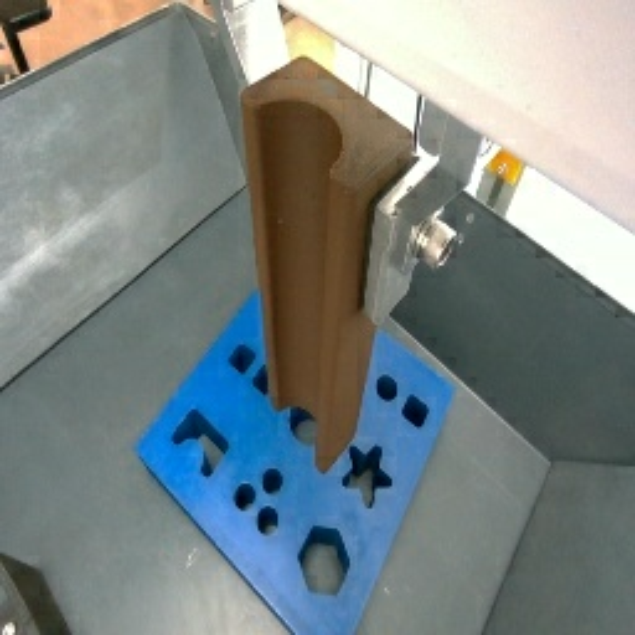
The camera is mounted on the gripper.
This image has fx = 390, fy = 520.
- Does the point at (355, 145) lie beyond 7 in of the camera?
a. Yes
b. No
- b.
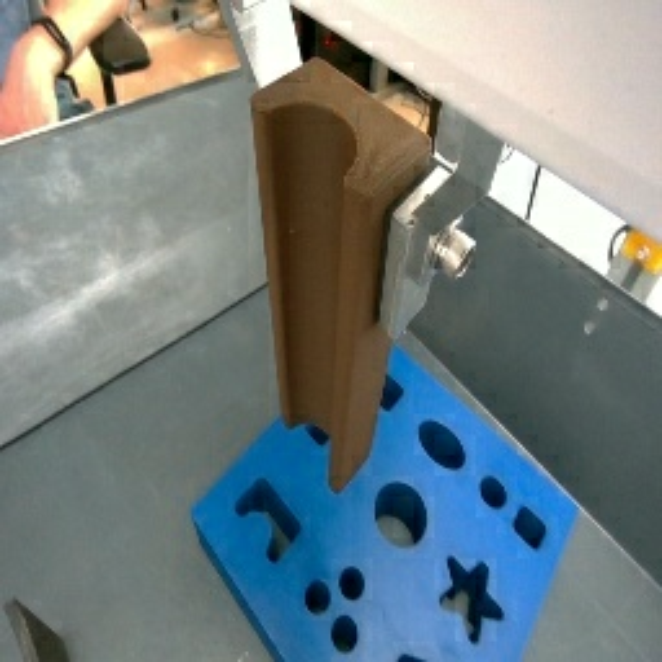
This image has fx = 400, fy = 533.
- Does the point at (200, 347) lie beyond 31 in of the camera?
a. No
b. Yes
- a.
